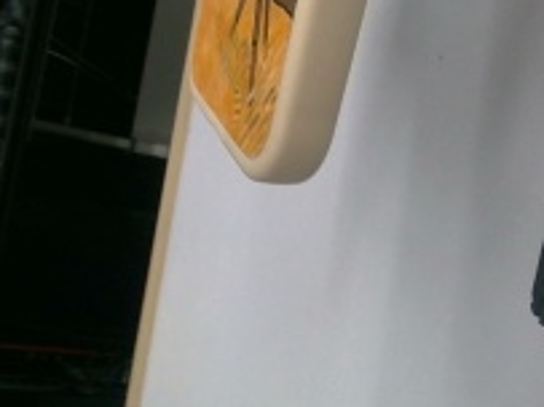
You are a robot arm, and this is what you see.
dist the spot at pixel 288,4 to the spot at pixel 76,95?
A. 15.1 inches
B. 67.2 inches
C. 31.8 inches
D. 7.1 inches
B
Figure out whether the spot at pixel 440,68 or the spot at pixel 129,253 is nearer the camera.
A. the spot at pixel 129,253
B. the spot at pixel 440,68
B
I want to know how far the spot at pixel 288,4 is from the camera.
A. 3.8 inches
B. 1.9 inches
A
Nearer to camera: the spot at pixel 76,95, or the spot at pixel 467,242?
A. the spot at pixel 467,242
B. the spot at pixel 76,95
A
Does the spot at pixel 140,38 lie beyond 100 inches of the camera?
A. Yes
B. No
B
